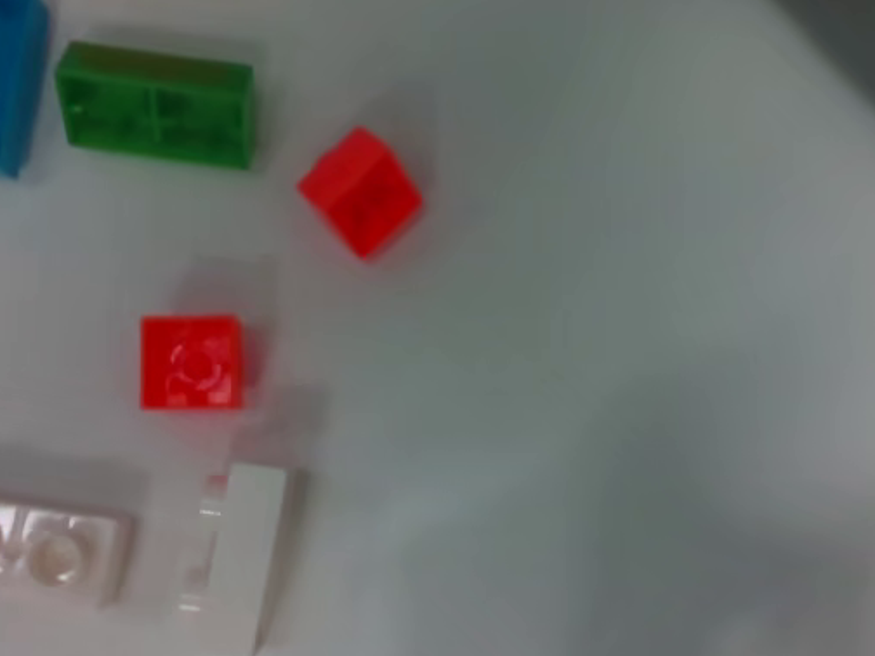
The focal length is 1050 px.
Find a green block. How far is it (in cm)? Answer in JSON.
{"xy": [165, 106], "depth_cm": 18.1}
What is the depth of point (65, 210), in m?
0.188
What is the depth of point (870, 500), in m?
0.189
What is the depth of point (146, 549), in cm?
18.2
